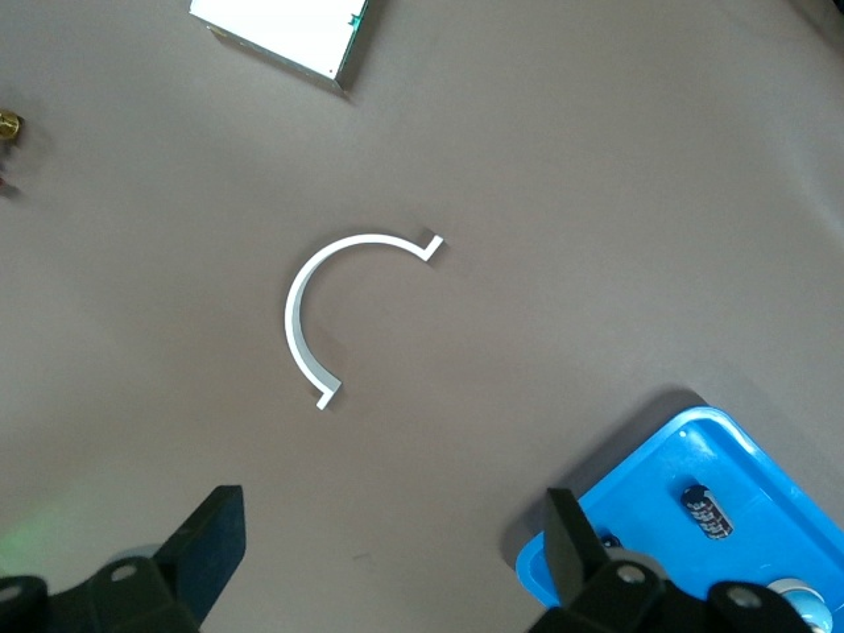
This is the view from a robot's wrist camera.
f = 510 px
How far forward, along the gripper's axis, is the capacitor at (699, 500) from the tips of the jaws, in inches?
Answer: 12.7 in
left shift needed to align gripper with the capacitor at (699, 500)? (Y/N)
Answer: N
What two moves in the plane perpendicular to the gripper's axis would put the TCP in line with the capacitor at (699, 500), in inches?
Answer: right: 11.0 in / down: 5.6 in
